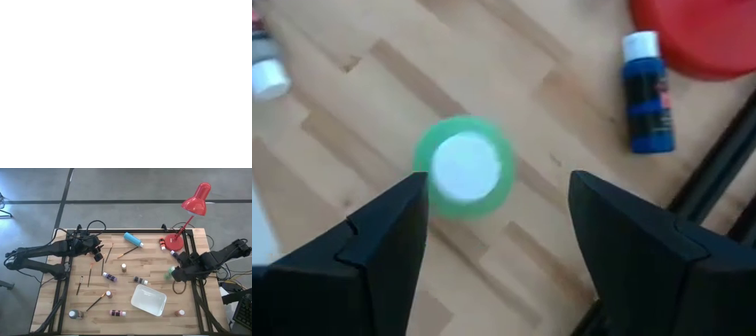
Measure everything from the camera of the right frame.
In the real world, the longest dimension of the dark blue bottle at pixel (x=646, y=95) is about 0.100 metres.
